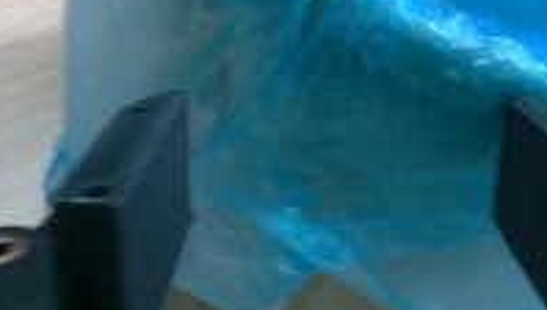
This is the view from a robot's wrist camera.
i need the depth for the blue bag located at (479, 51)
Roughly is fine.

10 centimetres

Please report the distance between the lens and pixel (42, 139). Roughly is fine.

31 centimetres

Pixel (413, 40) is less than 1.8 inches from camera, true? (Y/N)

N

